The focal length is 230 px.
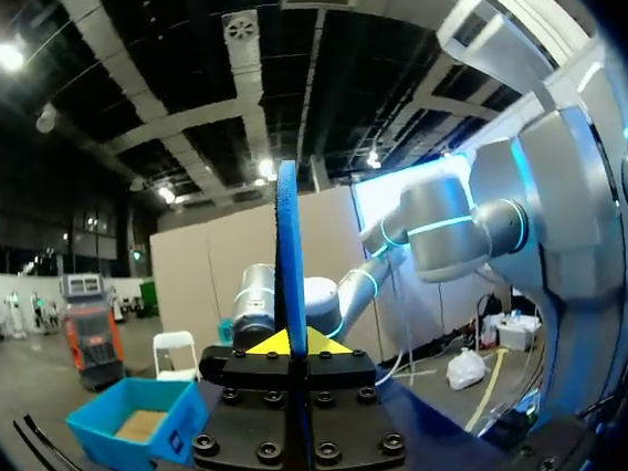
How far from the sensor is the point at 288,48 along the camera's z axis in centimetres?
395.5

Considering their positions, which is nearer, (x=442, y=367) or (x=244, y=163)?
(x=442, y=367)

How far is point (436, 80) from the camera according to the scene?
4720mm

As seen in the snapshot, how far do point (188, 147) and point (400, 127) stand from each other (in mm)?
6564

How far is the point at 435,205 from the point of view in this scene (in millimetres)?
324

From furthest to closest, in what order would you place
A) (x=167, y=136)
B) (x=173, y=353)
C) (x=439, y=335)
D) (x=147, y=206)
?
(x=147, y=206) → (x=167, y=136) → (x=439, y=335) → (x=173, y=353)

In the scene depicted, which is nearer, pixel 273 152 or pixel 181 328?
pixel 181 328

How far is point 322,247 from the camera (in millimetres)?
2174

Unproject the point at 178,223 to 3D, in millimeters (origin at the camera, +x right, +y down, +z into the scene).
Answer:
(-4991, -447, 7608)

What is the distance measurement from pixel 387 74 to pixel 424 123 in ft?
8.269

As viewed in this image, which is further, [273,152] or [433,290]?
[273,152]

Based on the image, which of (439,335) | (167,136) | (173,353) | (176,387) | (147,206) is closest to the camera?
(176,387)

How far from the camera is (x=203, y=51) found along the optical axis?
3.536 meters

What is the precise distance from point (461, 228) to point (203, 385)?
1.068 metres

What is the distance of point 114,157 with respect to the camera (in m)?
5.327

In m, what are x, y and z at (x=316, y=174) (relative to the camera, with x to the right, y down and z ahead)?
(0.103, -2.048, 7.632)

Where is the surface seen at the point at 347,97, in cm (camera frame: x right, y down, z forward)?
(95.5, -373.1, 552.2)

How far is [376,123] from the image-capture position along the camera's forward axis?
6484 mm

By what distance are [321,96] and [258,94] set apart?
1663 mm

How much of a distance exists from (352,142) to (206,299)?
6.703 meters

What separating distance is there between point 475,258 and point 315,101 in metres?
6.375

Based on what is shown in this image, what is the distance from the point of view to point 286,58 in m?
4.194

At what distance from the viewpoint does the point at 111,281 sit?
566.2 centimetres
